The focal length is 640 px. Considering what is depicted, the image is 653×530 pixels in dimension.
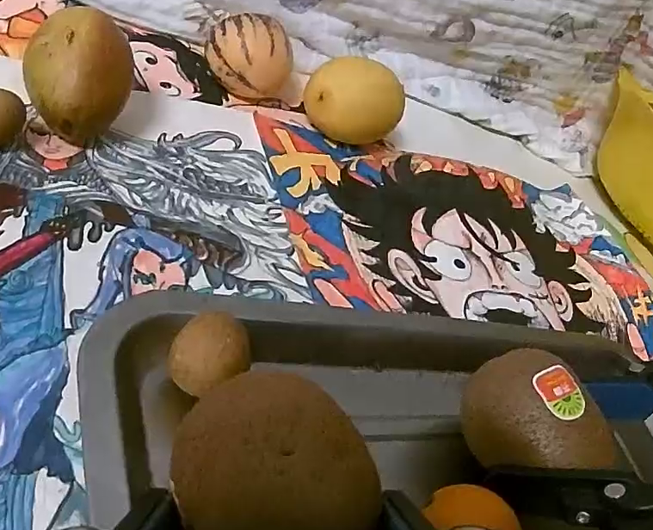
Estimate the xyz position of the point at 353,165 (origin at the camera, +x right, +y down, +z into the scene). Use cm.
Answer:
(1.6, -5.9, 37.6)

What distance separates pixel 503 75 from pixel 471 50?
0.048m

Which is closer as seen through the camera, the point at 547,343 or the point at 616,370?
the point at 547,343

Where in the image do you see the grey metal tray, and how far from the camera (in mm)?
[132, 348], 197 mm

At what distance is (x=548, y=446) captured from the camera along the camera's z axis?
0.206 metres

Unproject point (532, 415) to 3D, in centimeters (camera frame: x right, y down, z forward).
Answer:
(7.3, 5.1, 21.1)

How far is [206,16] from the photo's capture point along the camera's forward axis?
15.27 inches

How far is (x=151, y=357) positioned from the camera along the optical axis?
8.00 inches

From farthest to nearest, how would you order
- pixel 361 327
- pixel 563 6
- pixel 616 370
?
pixel 563 6 > pixel 616 370 > pixel 361 327

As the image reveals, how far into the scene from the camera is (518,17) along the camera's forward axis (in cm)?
47.1

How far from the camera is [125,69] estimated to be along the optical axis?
279 millimetres

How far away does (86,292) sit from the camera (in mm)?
209

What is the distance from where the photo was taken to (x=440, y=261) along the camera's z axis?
13.23 inches

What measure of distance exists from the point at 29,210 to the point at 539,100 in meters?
0.470

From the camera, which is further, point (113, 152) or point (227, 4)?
point (227, 4)

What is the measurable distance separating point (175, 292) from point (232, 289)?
0.108ft

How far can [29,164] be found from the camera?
0.255m

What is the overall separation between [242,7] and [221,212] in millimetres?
185
